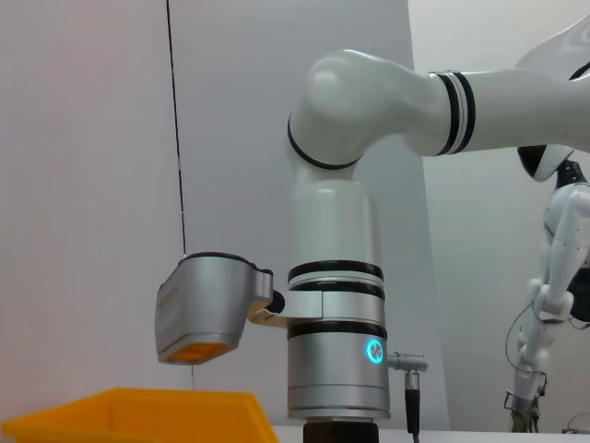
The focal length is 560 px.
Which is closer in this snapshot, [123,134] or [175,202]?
[123,134]

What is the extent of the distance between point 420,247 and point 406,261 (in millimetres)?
30

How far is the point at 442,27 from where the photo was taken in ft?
7.913

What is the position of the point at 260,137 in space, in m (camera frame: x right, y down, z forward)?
(-0.047, -0.142, 0.924)

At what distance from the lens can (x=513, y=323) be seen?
2408mm

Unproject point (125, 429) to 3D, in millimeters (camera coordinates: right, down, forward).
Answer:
(-172, 217, 598)

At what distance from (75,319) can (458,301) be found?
6.952 ft

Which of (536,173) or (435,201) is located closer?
(536,173)

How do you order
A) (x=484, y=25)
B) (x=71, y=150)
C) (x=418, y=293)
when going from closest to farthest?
(x=71, y=150) → (x=418, y=293) → (x=484, y=25)

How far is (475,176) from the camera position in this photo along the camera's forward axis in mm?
2522

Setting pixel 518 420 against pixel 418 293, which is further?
pixel 518 420

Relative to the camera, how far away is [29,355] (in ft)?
1.999

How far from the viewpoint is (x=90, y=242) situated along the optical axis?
2.351ft

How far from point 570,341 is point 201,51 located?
6.724ft

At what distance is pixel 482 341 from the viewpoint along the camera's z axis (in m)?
2.501

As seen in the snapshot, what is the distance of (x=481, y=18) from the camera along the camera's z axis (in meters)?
2.385

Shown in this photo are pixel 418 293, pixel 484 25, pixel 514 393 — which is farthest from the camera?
pixel 484 25

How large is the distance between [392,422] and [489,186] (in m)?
1.890

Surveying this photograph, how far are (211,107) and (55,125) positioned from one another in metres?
0.324

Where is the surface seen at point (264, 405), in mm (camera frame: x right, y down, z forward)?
(-39, 288, 893)

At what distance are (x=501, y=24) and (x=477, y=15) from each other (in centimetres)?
10.6

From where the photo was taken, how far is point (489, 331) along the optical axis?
2.497 metres

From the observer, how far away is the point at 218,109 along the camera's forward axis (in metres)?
0.944
